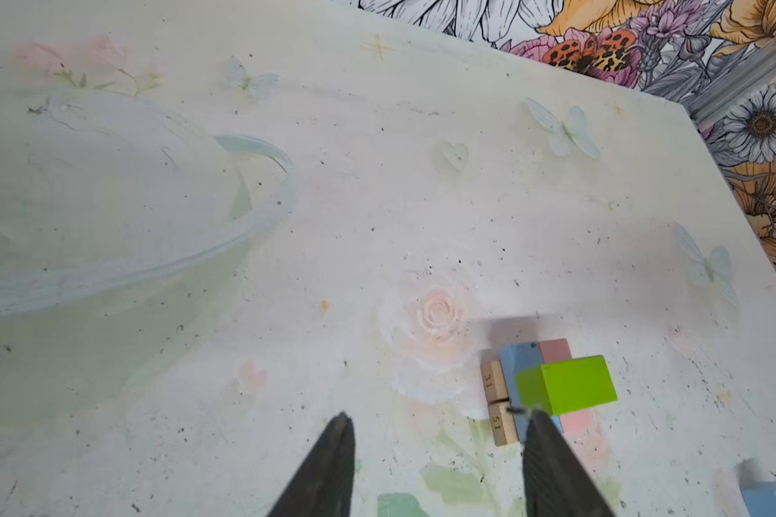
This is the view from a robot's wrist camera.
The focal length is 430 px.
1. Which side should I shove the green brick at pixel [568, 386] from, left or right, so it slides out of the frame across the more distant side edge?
Right.
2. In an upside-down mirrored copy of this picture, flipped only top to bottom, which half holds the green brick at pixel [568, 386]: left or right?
Right.
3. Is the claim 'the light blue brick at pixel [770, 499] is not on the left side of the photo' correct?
Yes.
